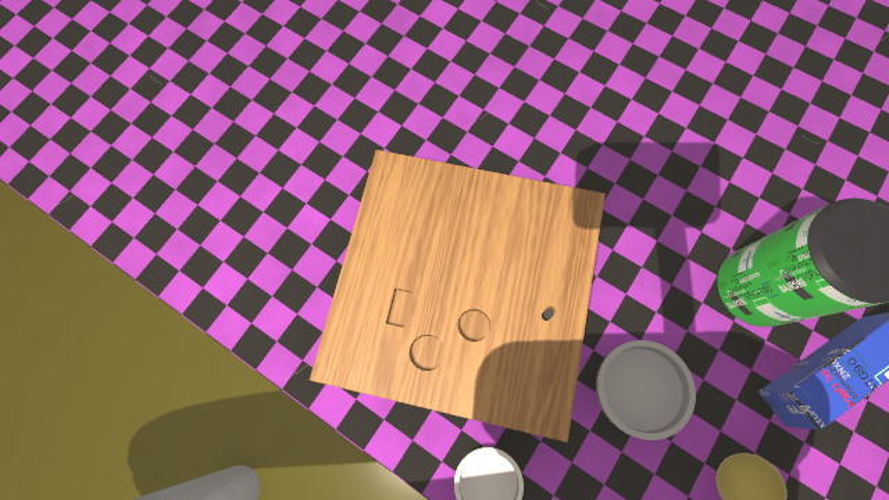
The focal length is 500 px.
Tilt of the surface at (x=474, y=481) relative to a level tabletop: 0°
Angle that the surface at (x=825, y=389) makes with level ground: 0°
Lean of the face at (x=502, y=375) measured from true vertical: 90°
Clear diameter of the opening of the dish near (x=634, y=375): 65 mm
